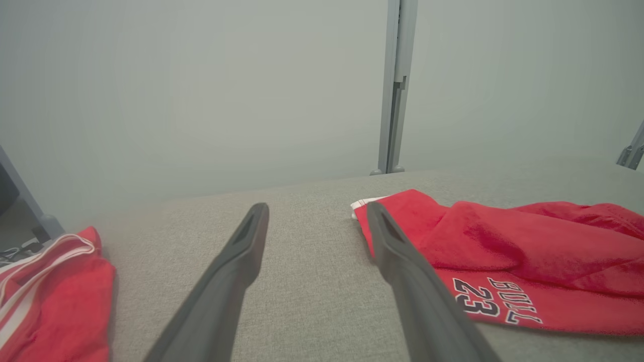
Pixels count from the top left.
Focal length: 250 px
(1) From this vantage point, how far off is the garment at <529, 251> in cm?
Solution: 21
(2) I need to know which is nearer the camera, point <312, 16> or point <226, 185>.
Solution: point <312, 16>
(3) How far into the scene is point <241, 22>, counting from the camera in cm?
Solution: 52
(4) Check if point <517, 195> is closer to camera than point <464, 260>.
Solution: No
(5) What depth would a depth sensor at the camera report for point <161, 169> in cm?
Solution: 61
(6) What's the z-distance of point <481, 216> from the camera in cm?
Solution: 24
